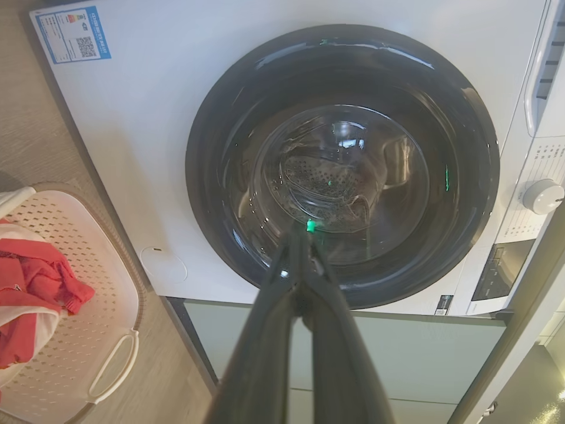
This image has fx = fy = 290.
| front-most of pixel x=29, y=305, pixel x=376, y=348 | pixel x=29, y=305 |
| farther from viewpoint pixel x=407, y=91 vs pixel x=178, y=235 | pixel x=178, y=235 |
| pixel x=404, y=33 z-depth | 329 mm |
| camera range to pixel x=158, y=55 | 410 mm |
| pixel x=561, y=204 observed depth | 441 mm |
